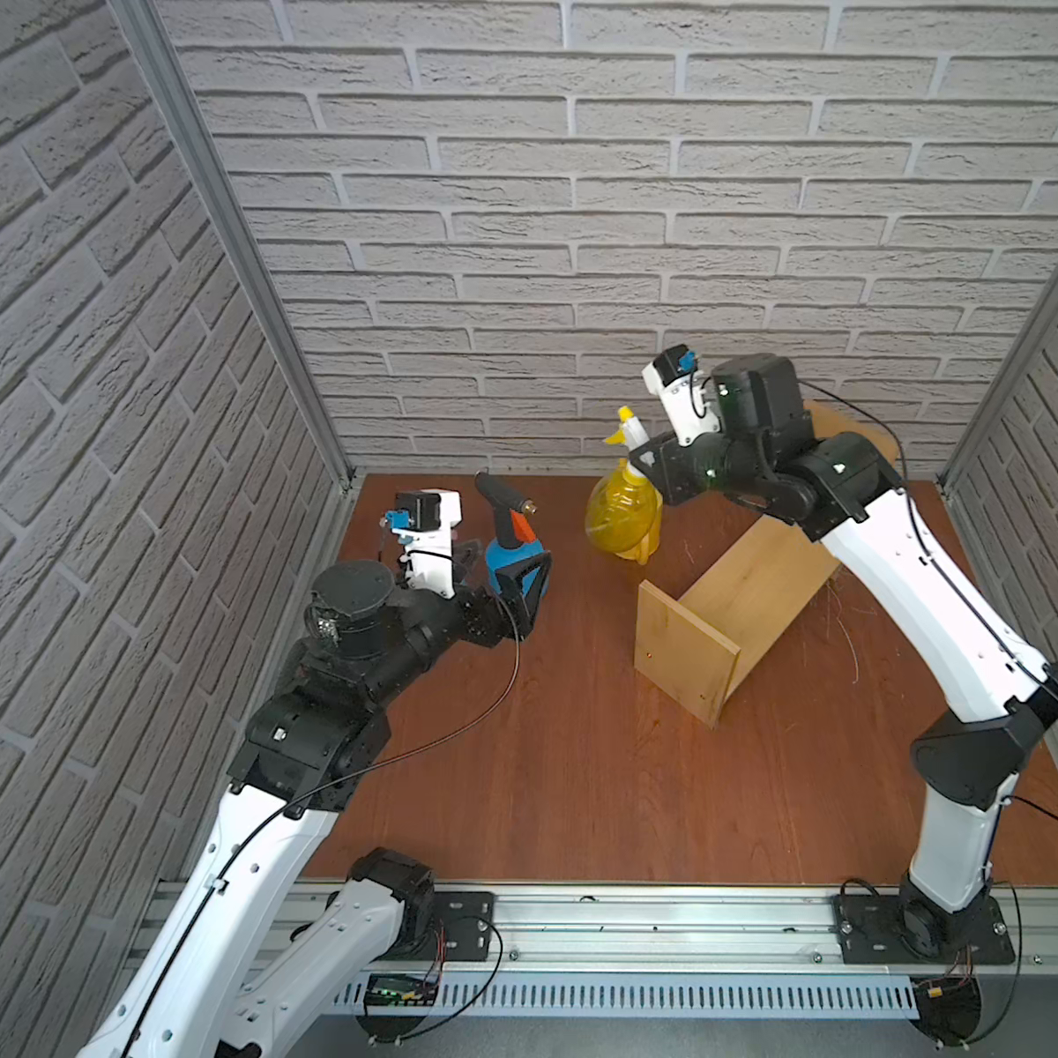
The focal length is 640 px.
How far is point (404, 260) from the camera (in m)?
0.943
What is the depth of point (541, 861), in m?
0.804
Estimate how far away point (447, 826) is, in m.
0.833
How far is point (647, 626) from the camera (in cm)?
84.1
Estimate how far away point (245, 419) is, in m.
0.948
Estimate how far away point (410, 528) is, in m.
0.525
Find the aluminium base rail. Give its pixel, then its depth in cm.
(591, 934), 77.4 cm
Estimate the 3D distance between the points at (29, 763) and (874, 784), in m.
0.950
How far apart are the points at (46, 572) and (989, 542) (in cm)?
134.0
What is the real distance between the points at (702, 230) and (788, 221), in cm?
12.0
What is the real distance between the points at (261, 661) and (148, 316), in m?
0.526
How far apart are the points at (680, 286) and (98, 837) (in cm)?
100.4
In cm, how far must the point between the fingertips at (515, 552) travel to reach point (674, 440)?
19.4
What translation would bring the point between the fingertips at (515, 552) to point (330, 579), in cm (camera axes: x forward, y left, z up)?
-18.1, 10.6, -1.5
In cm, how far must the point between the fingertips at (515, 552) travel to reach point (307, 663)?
22.9
